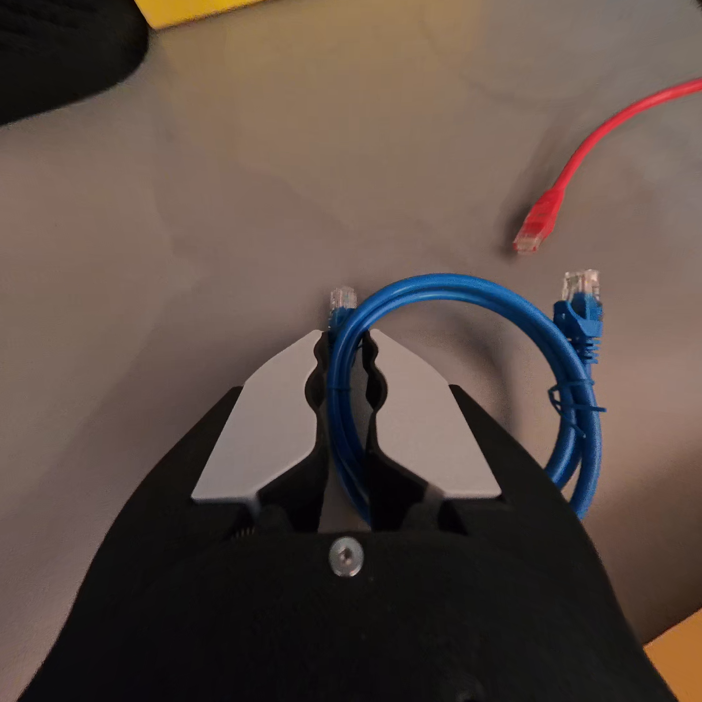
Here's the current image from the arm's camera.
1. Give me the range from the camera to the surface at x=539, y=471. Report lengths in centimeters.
6.9 cm
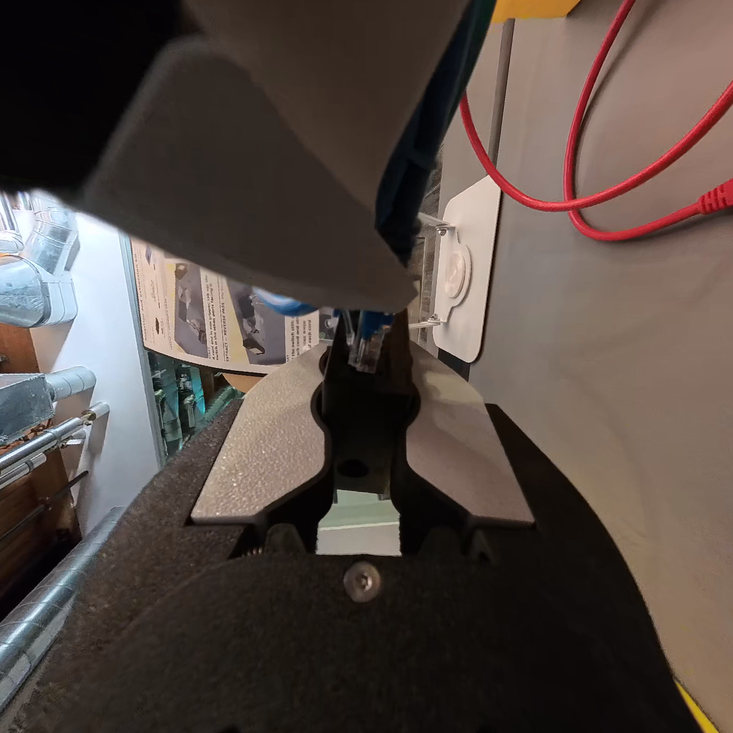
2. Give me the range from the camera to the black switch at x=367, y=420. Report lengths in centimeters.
8.7 cm
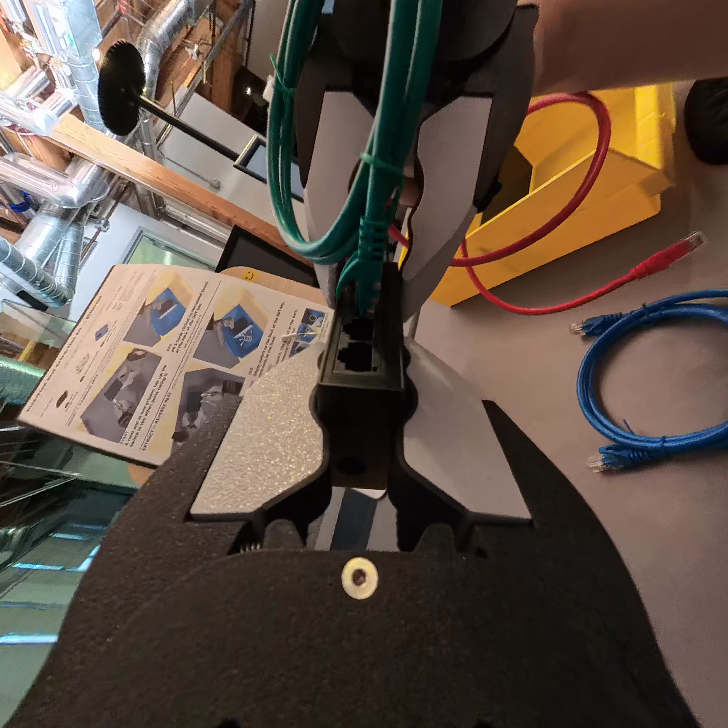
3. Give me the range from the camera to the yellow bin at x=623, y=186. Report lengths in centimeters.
25.0 cm
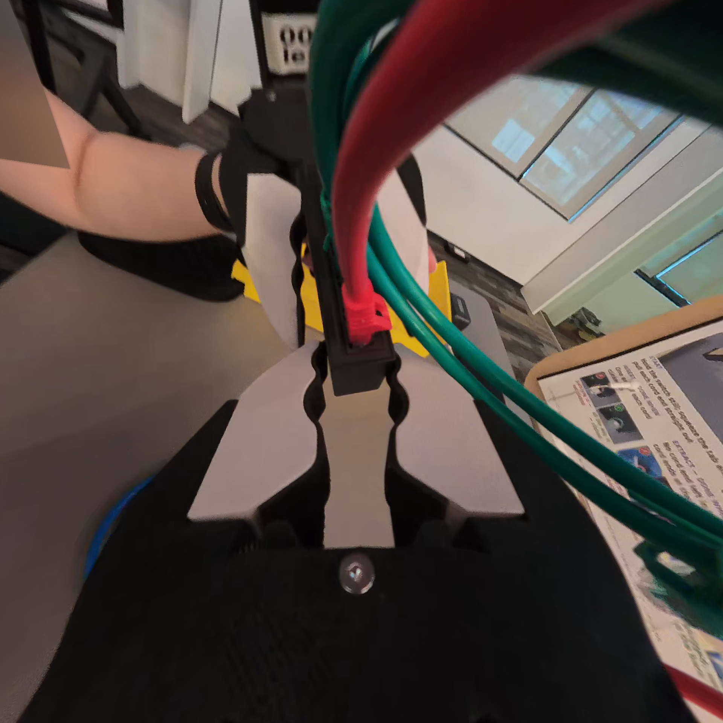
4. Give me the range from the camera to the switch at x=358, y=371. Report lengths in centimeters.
11.6 cm
